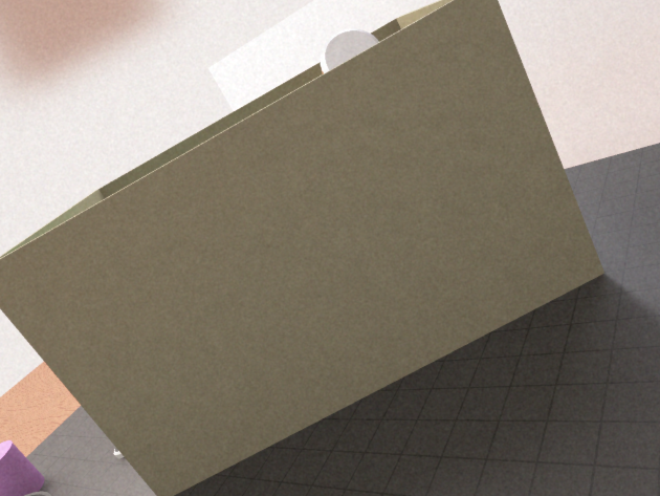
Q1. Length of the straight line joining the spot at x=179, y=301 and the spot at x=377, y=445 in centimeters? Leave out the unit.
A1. 16.6

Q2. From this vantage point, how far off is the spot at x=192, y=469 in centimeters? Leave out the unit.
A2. 42.8

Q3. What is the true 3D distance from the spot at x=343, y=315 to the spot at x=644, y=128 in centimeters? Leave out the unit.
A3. 55.3

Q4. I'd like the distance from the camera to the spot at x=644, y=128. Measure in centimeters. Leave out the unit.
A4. 72.2

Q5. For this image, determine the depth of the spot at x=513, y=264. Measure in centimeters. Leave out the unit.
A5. 39.8

